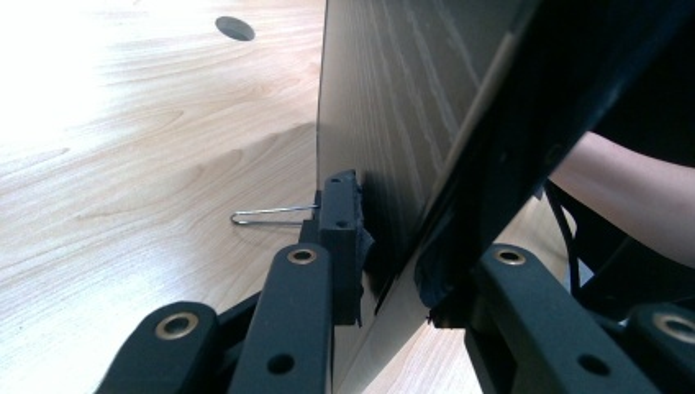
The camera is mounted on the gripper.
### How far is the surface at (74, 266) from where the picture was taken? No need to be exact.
Approximately 22 centimeters.

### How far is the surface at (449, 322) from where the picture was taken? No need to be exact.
Approximately 9 centimeters.

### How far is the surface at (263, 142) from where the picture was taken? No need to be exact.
Approximately 36 centimeters.

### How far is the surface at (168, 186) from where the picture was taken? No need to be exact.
Approximately 28 centimeters.

